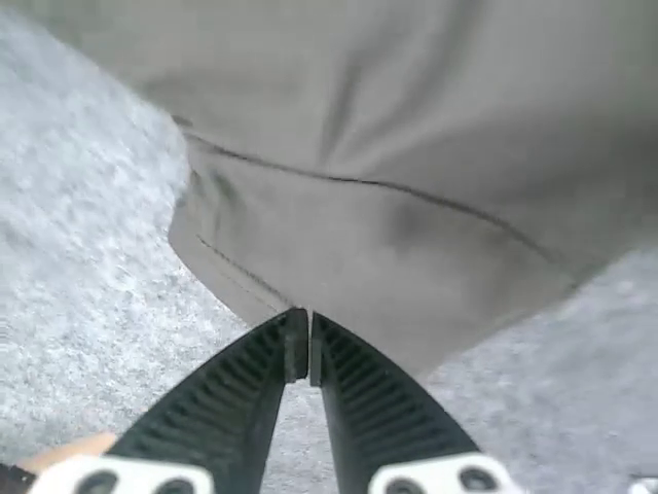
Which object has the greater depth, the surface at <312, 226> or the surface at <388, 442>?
Of the pair the surface at <312, 226> and the surface at <388, 442>, the one farther out is the surface at <312, 226>.
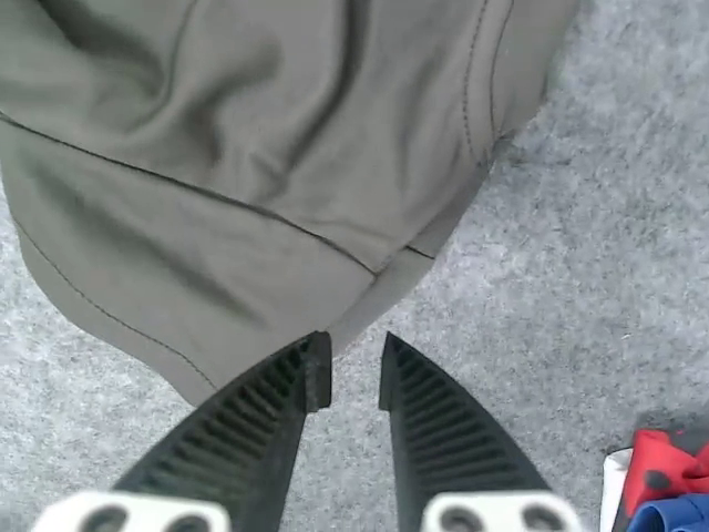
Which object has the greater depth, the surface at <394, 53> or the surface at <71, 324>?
Of the pair the surface at <394, 53> and the surface at <71, 324>, the one farther out is the surface at <71, 324>.
